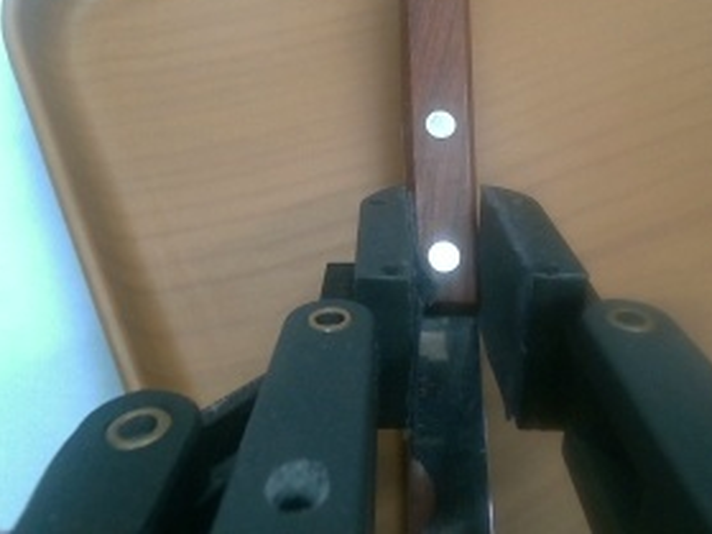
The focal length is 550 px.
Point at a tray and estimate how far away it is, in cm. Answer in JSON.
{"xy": [700, 54], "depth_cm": 16.2}
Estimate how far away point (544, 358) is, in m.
0.079
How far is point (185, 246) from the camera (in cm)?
11.5
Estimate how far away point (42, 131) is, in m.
0.110
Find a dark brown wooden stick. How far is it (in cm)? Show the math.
Position in the image: (437, 136)
Opposite edges: (406, 114), (470, 112)
Apparent span = √((470 − 406)² + (114 − 112)²) = 64 px
True span ≈ 1.2 cm
Distance from the camera = focal length × true span ÷ apparent span = 550 × 1.2 ÷ 64 = 10.3 cm
